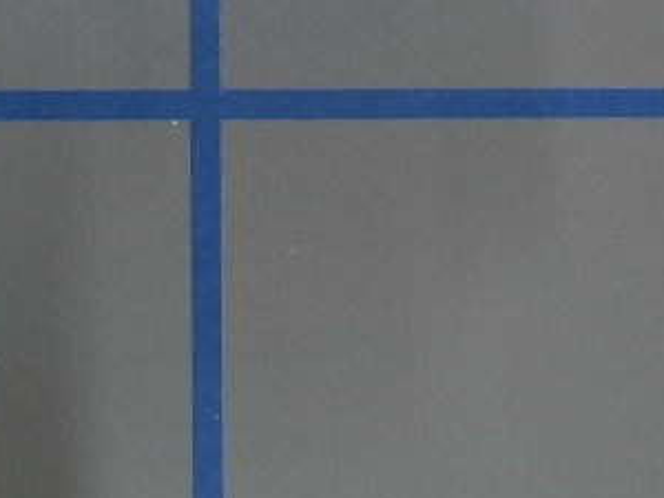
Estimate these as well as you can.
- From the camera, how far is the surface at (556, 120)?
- 34.5 cm
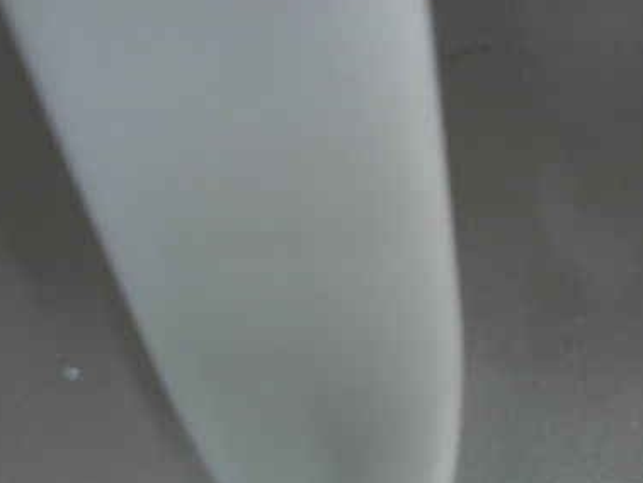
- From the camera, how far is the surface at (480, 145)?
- 13.8 cm
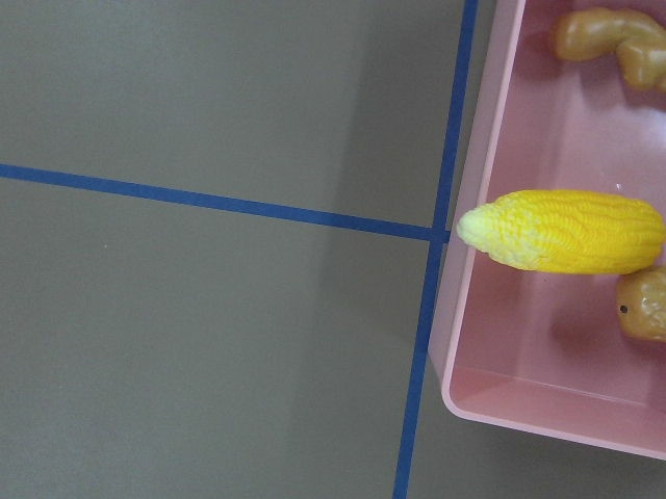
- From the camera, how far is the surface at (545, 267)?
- 25.2 cm
